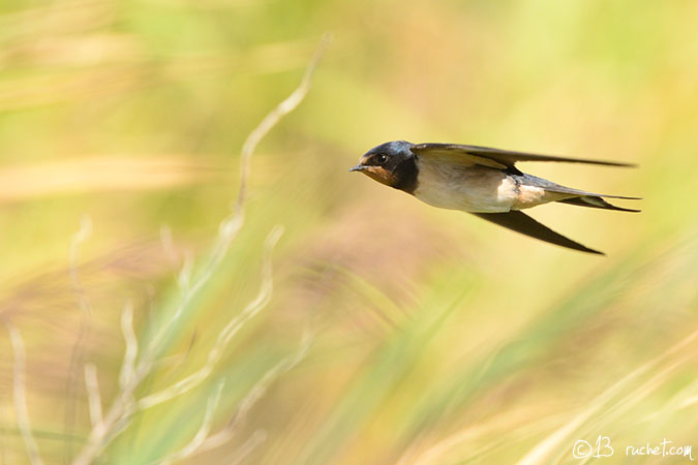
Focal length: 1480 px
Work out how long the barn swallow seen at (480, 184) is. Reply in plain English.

around 16.0 cm

